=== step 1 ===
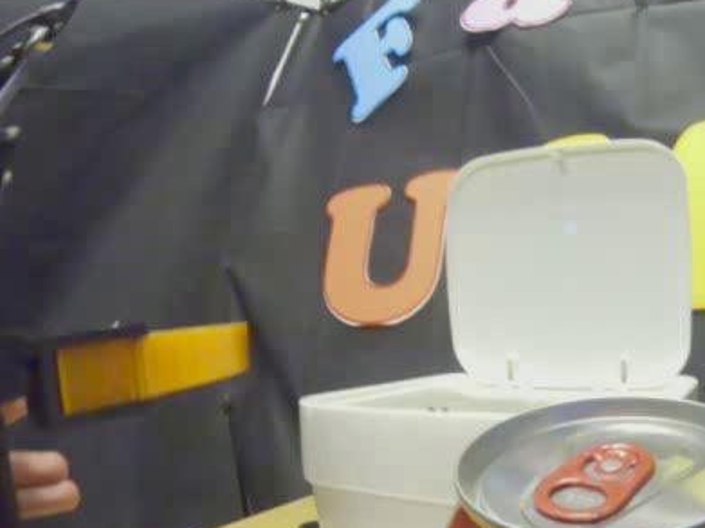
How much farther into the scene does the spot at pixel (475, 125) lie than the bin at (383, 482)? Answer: The spot at pixel (475, 125) is farther by 740 mm.
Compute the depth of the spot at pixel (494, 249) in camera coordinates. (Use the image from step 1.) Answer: Its depth is about 453 mm.
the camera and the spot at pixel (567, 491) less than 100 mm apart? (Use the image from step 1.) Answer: yes
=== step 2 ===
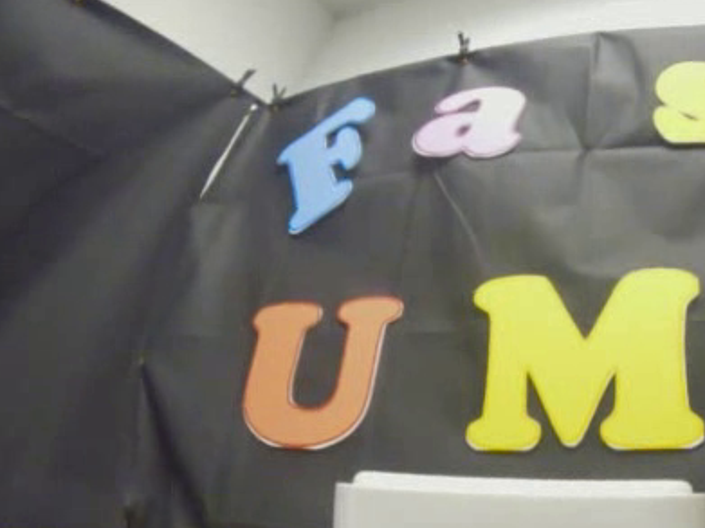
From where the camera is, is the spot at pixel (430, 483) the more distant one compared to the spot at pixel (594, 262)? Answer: no
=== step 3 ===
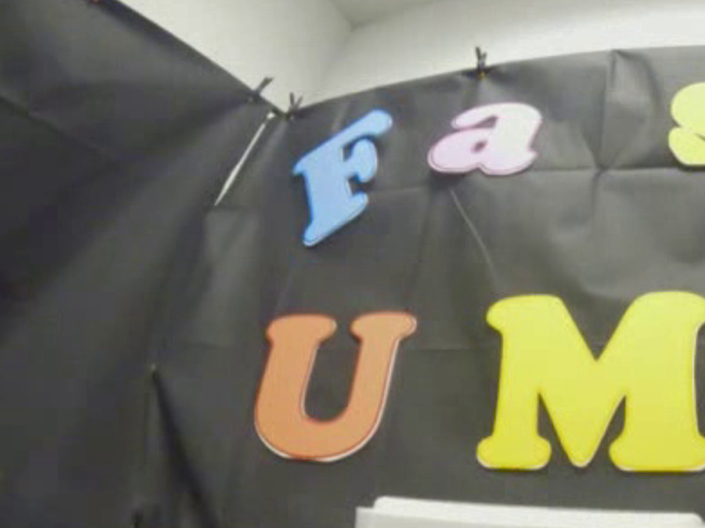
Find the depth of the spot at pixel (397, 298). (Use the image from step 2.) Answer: It's 1040 mm away.
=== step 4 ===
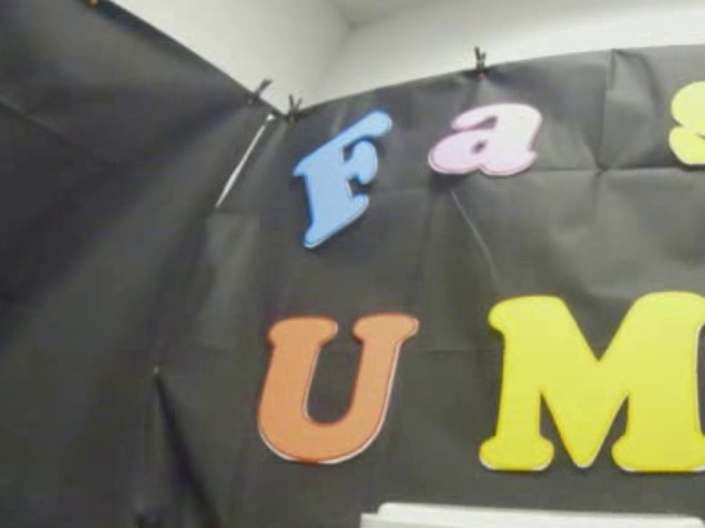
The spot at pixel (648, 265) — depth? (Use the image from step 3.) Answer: Close to 837 mm.
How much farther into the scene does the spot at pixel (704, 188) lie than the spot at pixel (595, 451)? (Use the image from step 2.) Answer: It's 109 mm farther away.
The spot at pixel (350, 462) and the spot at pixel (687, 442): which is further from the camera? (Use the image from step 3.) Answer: It would be the spot at pixel (350, 462).
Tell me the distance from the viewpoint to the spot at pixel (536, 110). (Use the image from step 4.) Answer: Estimated at 1162 mm.
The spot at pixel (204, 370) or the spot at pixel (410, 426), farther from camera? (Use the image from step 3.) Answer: Farther: the spot at pixel (204, 370)
